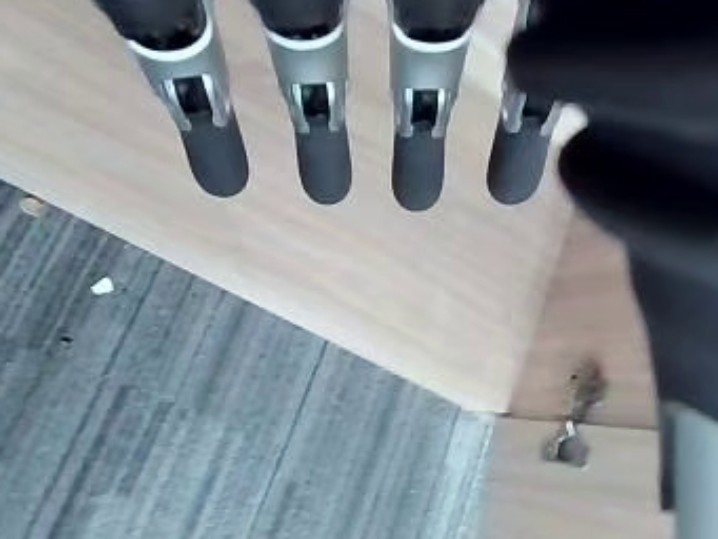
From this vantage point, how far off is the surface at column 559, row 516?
22 inches or so.
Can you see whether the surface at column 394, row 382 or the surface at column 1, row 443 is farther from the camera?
The surface at column 394, row 382.
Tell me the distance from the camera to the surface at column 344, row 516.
Close to 25 inches.
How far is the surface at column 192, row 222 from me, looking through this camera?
The camera is 22 inches from the surface at column 192, row 222.
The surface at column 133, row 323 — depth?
The camera is 23 inches from the surface at column 133, row 323.
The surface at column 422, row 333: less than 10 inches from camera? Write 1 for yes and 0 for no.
0
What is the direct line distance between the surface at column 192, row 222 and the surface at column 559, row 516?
That's roughly 16 inches.
